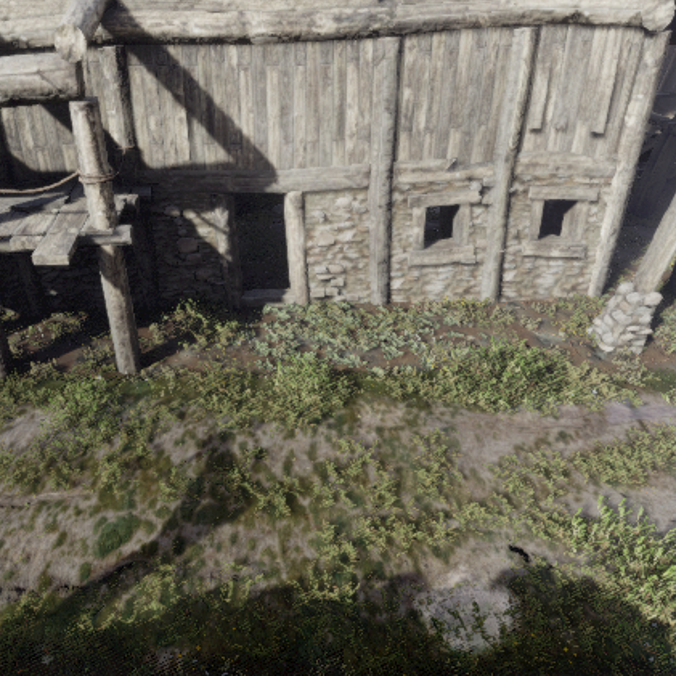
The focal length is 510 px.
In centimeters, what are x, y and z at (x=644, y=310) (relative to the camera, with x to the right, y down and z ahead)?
(561, -46, 1043)

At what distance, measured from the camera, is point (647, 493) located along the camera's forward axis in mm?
7673

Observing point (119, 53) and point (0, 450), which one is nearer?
point (0, 450)

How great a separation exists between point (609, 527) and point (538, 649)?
211 cm

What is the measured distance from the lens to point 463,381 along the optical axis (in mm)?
9493

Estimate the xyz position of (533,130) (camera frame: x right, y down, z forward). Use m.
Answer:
(3.63, -3.89, 10.61)

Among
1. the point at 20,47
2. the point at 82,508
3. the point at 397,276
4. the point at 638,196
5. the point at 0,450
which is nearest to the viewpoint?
the point at 82,508

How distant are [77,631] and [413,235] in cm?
911

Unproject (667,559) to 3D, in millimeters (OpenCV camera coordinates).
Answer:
(3874, 2667, 6507)

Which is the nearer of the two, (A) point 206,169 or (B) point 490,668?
(B) point 490,668

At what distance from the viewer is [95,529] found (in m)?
6.24

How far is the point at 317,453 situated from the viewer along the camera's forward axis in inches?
303

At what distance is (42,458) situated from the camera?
280 inches

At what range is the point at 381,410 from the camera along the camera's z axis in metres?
8.59

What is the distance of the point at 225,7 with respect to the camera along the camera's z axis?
8723 millimetres

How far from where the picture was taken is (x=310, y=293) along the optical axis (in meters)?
11.4

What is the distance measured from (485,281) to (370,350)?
3.37 meters

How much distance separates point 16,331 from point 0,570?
19.3ft

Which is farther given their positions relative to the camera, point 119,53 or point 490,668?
point 119,53

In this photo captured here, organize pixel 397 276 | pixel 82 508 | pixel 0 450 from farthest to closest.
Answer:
pixel 397 276 > pixel 0 450 > pixel 82 508

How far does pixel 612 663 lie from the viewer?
5648 mm

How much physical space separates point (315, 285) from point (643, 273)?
611cm

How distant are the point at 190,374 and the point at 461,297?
20.8 ft
